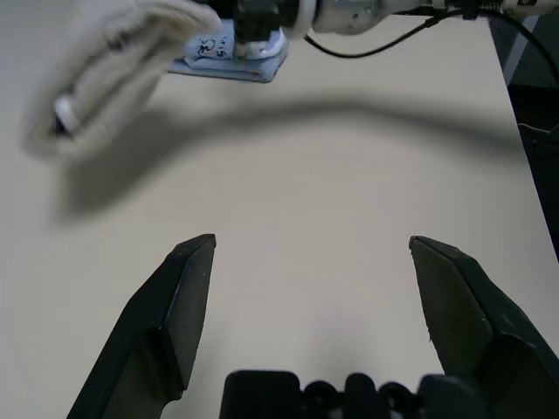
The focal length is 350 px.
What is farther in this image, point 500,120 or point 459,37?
point 459,37

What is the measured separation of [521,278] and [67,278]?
313 millimetres

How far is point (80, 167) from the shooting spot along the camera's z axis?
332 mm

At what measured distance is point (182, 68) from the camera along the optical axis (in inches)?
19.07

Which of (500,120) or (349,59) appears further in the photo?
(349,59)

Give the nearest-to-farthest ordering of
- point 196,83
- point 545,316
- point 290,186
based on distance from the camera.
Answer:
point 545,316
point 290,186
point 196,83

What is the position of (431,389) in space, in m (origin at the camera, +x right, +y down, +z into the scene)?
(0.027, 0.031, 0.060)

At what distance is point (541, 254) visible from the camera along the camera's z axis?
24.6 centimetres

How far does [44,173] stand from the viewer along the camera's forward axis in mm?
327

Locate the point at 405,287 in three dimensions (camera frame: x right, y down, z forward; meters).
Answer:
(0.084, 0.049, 0.229)

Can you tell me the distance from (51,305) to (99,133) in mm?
125

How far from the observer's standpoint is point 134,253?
0.252 metres

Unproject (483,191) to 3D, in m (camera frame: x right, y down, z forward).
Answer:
(0.178, -0.020, 0.297)

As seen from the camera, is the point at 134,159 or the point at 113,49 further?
the point at 134,159

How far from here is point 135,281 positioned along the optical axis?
23.3 cm

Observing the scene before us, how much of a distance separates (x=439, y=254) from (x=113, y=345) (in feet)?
0.293

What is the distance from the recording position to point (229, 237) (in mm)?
259

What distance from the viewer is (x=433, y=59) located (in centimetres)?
51.3

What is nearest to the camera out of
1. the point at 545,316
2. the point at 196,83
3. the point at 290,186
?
the point at 545,316

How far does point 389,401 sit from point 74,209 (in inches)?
11.81

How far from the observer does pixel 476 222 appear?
27.0 centimetres

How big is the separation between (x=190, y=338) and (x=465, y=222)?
0.248 m

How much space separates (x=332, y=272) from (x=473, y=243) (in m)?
0.111
